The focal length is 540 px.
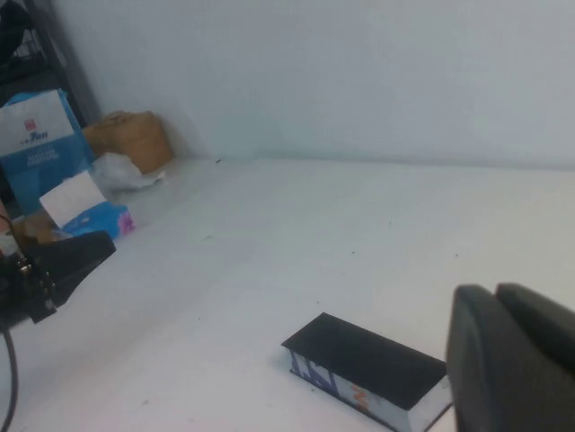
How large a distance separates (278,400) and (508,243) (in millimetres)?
338

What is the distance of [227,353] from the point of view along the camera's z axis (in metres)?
0.608

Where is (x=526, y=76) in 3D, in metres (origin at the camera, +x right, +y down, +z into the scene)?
(0.328, -0.205, 0.749)

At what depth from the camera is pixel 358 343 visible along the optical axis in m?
0.515

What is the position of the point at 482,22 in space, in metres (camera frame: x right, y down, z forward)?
(0.267, -0.279, 0.746)

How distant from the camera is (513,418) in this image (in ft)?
0.231

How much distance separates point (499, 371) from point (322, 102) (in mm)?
995

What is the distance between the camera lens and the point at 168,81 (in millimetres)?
1326

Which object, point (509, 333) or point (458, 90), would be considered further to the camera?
point (458, 90)

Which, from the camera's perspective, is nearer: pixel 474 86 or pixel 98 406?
pixel 98 406

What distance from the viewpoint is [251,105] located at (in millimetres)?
1178

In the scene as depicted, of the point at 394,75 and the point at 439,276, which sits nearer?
the point at 439,276

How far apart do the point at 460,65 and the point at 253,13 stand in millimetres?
421

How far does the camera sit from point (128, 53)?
1.374 m

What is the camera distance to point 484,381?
0.081 m

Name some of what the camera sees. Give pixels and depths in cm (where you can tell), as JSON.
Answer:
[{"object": "small blue tissue pack", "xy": [85, 208]}, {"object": "brown paper bag", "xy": [130, 139], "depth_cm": 135.2}, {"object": "dark rack", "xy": [28, 55]}]

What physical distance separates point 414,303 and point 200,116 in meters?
0.874

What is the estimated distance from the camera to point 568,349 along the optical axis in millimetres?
88
